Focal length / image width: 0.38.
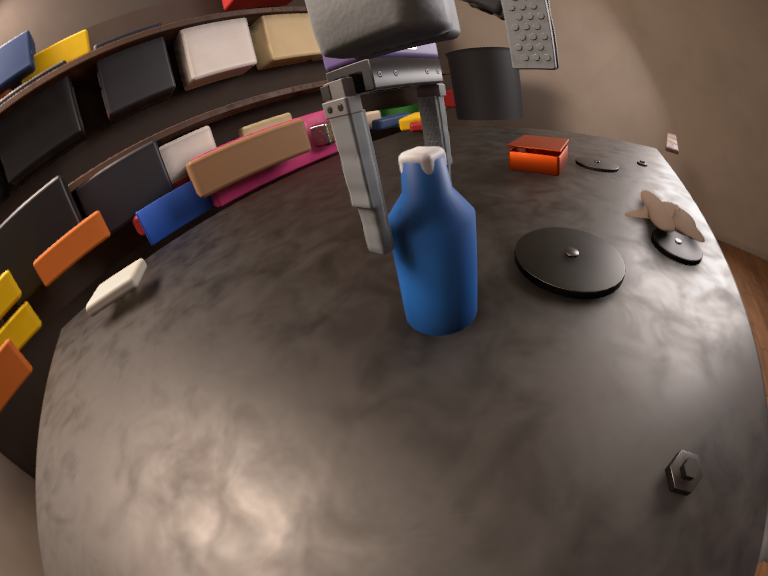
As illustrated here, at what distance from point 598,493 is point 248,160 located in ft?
3.409

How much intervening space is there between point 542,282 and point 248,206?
2.563 feet

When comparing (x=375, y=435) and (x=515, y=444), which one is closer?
(x=515, y=444)

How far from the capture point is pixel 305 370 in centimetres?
25.1

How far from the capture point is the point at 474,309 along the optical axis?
10.06 inches

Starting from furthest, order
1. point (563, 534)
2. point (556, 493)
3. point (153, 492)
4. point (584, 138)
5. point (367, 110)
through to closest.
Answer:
point (367, 110), point (584, 138), point (153, 492), point (556, 493), point (563, 534)

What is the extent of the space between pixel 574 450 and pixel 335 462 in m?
0.163

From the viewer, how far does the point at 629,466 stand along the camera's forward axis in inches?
4.67

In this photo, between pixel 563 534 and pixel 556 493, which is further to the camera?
pixel 556 493

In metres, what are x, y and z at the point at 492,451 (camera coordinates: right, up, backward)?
(0.071, -0.107, -0.162)

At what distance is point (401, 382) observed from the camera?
0.732ft

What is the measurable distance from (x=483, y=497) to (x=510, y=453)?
0.113 feet

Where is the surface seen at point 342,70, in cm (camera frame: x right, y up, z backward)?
(-2.5, 13.1, -14.2)

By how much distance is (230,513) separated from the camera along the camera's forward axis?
0.482ft

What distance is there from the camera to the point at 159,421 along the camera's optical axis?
0.718ft

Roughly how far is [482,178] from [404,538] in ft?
1.997

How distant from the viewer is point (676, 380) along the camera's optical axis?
0.147 m

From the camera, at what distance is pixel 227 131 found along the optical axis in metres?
1.067

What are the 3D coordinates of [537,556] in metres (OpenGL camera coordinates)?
(0.086, -0.150, -0.099)

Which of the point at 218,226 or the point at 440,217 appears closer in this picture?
the point at 440,217

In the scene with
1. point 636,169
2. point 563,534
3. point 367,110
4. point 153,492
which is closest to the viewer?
point 563,534

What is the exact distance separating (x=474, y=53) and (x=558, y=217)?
137.6cm

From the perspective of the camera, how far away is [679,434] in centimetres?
11.5
